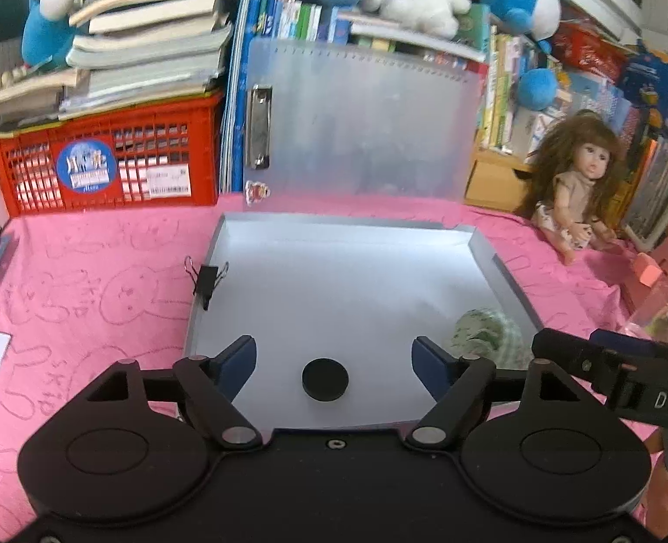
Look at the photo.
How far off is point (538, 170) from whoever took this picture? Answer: 0.459 m.
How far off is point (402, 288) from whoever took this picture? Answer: 0.318 m.
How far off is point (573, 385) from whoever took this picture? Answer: 0.069 m.
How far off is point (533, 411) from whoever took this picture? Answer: 0.061 m.
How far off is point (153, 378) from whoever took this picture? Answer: 0.082 m.
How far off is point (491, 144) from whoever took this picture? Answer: 0.509 m.
